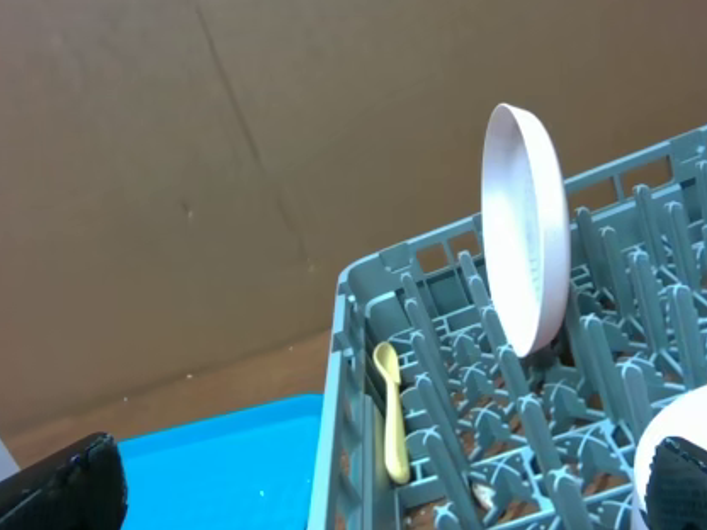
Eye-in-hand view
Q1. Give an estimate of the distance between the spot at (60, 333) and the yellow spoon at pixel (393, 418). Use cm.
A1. I get 50.3 cm.

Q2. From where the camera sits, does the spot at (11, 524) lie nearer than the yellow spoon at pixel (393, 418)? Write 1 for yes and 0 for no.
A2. 1

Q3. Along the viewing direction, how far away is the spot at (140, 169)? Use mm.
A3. Maybe 610 mm.

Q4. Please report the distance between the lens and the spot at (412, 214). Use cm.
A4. It's about 60.4 cm away.

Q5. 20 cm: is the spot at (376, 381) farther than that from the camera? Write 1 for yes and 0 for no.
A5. 1

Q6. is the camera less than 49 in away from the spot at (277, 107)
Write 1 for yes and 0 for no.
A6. 1

